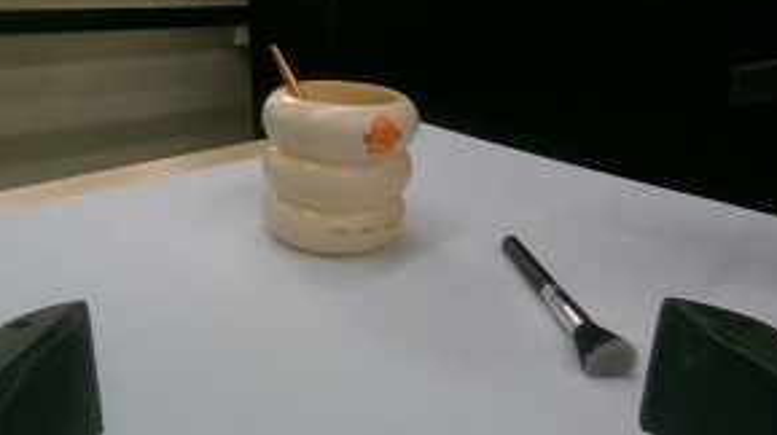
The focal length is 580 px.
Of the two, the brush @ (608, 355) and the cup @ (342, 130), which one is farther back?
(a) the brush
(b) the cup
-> b
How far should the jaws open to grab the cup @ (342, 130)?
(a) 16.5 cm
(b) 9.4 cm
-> b
